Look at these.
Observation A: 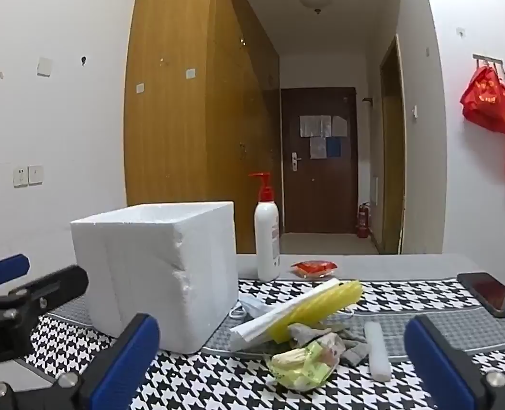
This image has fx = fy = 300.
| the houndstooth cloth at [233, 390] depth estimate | 0.249 metres |
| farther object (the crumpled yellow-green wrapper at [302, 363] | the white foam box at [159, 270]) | the white foam box |
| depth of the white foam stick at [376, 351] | 0.270 metres |
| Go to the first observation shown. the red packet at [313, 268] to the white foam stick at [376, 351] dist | 0.257 metres |
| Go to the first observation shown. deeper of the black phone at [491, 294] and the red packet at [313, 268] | the red packet |
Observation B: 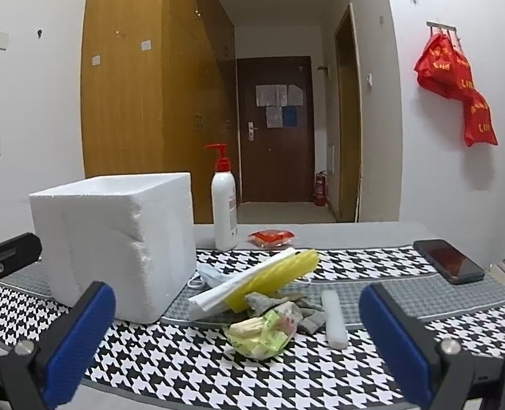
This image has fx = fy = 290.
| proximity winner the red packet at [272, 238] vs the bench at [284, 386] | the bench |
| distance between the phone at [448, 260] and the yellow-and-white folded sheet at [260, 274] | 0.348 metres |
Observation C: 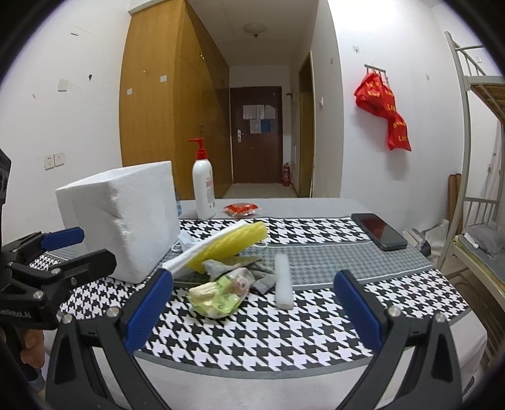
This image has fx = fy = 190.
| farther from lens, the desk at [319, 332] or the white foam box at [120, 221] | the white foam box |
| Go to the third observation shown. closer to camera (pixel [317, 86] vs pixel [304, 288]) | pixel [304, 288] |
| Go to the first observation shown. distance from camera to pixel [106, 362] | 0.074 metres |
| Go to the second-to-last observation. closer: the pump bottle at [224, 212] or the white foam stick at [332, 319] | the white foam stick |
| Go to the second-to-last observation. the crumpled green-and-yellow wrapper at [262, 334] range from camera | 0.261 metres |
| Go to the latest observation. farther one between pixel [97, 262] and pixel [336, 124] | pixel [336, 124] |
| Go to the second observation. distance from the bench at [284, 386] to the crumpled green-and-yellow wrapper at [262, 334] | 0.057 metres |
